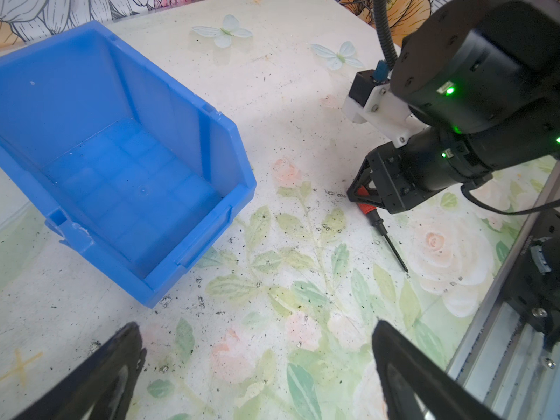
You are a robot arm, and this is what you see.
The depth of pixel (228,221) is 258 millimeters.
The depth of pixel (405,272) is 314 millimeters.
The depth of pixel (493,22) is 124 millimeters.
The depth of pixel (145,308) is 233 millimeters.
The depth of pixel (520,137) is 171 millimeters.
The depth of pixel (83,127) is 279 millimeters.
